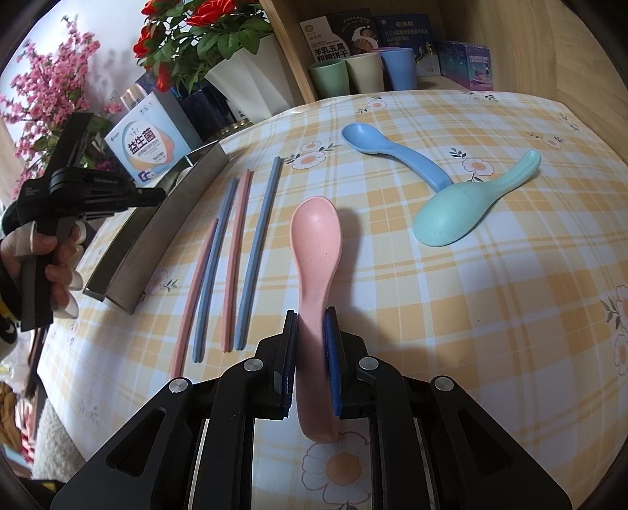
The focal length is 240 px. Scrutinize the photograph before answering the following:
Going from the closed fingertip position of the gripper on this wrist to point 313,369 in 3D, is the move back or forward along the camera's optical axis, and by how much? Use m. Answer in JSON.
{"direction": "back", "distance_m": 0.028}

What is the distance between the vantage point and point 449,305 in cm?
10.8

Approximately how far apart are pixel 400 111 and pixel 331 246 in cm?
26.5

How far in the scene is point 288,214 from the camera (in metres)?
0.20

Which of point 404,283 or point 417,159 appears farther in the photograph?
point 417,159

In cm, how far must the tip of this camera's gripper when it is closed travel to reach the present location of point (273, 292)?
3.8

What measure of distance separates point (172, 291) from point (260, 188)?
13.8 cm

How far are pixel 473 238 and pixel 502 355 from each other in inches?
2.88

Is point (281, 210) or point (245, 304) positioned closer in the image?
point (245, 304)

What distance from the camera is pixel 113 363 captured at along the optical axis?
0.16m

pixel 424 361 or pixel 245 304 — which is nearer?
pixel 424 361

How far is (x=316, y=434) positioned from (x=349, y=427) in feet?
0.05

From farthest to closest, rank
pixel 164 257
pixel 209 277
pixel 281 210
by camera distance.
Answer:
pixel 164 257 → pixel 281 210 → pixel 209 277

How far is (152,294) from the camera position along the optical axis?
7.96 inches

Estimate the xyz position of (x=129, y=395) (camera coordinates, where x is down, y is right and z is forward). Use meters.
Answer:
(0.112, -0.150, 0.136)

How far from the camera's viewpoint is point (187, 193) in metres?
0.27

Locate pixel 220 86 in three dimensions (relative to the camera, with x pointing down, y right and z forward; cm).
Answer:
(-33.4, -17.1, 35.4)

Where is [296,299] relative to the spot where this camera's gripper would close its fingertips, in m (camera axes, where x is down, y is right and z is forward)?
(-0.013, -0.009, 0.016)

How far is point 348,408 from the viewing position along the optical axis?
6.4 cm

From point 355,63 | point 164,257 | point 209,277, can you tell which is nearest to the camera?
point 209,277

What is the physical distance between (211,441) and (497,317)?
12.9cm

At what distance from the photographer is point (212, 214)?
252mm

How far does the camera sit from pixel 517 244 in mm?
109

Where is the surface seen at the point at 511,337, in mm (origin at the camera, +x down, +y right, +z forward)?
(37, 98, 83)

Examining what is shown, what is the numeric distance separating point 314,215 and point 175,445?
0.15 m

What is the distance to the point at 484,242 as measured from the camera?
12.0 centimetres

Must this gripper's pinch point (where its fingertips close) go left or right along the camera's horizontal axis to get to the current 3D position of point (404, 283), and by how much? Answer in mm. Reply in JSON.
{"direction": "right", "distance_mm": 51}
